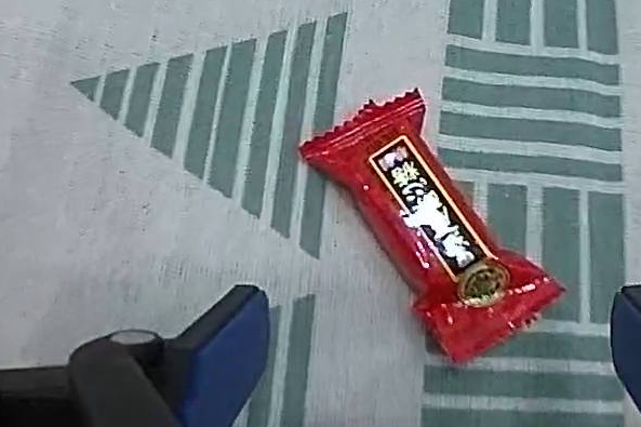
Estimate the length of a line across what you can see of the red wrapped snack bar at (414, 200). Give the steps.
True size ≈ 6.9 cm
Edge pixels: (352, 112), (511, 335)
Size in pixels = sqrt((511 - 352)^2 + (335 - 112)^2) = 274 px
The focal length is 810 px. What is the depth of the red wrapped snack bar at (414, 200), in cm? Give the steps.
Distance from the camera = focal length * true size / size in pixels = 810 * 6.9 / 274 = 20.4 cm
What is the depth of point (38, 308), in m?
0.17
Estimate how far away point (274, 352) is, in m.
0.18
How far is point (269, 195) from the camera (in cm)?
20.0
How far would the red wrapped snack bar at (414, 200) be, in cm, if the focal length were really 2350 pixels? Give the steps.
Distance from the camera = focal length * true size / size in pixels = 2350 * 6.9 / 274 = 59.2 cm
